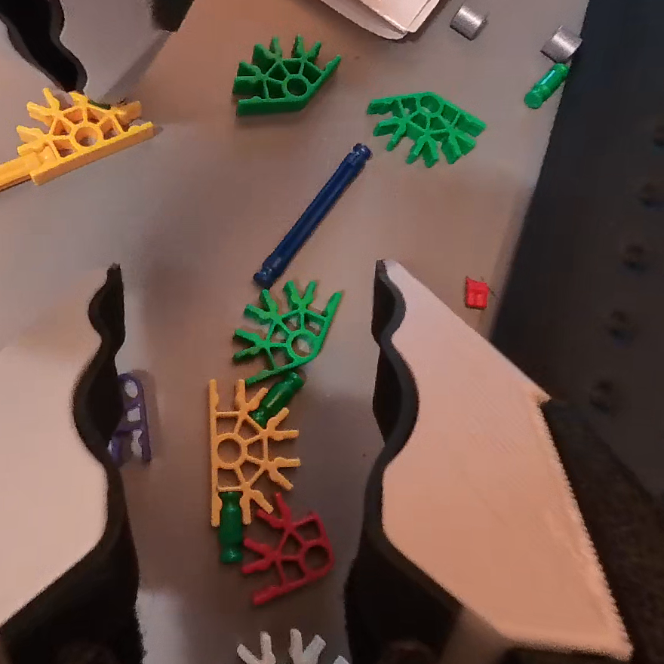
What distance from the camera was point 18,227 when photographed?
0.160 m

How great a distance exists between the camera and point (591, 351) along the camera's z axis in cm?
17.6

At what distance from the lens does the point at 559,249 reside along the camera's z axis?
18.7cm

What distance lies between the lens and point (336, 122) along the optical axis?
0.636ft

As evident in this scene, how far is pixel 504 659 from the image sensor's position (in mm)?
64
